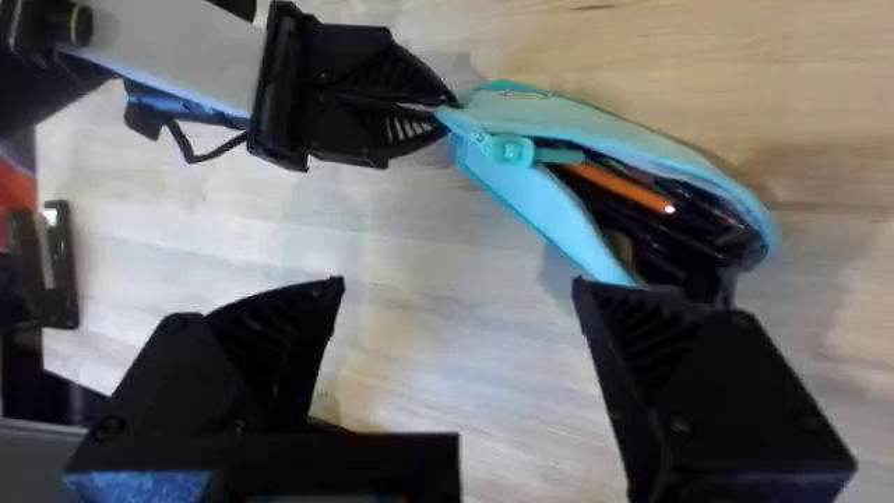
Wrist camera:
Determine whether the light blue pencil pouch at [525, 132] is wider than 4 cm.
Yep.
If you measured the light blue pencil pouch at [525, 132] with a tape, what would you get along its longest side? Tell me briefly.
close to 20.5 cm
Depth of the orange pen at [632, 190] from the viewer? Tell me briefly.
It's about 32.0 cm away.
